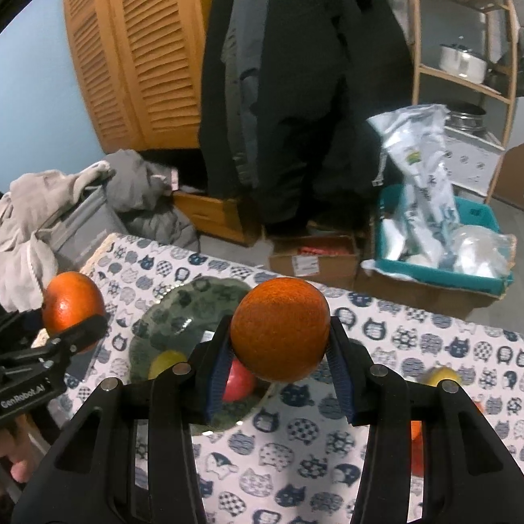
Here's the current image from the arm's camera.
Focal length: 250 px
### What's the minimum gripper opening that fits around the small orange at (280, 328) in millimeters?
40 millimetres

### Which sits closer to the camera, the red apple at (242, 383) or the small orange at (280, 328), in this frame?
The small orange is closer.

